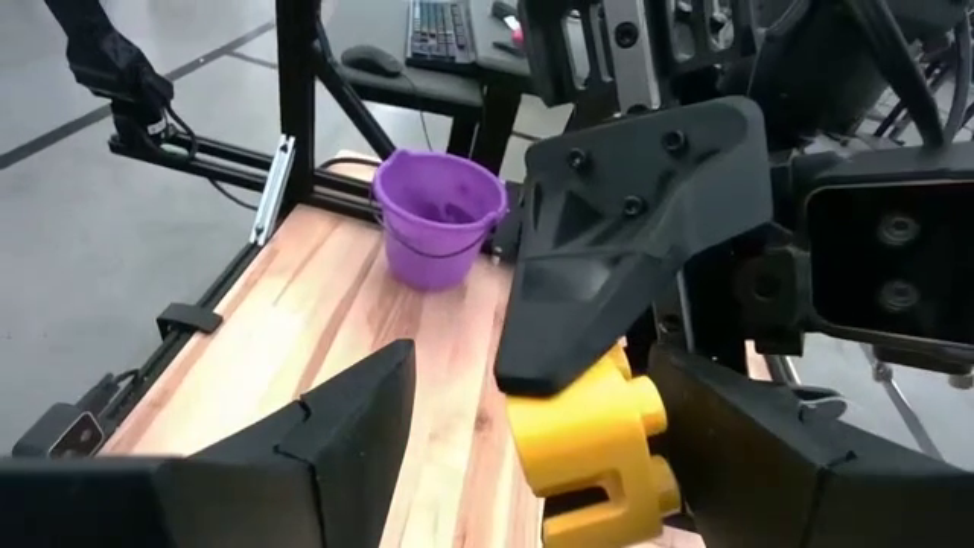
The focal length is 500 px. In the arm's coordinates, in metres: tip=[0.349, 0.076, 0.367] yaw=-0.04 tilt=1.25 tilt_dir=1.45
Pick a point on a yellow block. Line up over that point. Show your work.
Yellow block: pixel (583, 428)
Going straight down, the gripper lands at: (536, 361)
Gap right in the image ≈ 0.001 m
Gap up in the image ≈ -0.027 m
Image right, in the arm's axes = (cos(yaw), sin(yaw)) = (cos(-0.04), sin(-0.04)) = (0.999, -0.040)
Image up, in the arm's axes = (-sin(yaw), cos(yaw)) = (0.040, 0.999)
Move = gap right × image right + gap up × image up = 0.001 × (0.999, -0.040) + (-0.027) × (0.040, 0.999) = (0.000, -0.027) m
Goal = tip + move = (0.349, 0.076) + (0.000, -0.027) = (0.349, 0.049) m
Distance to move = √(0.000² + (-0.027)²) = 0.027 m
Lined up before the move (within 0.02 m)? 0.027 ≥ 0.02, so no
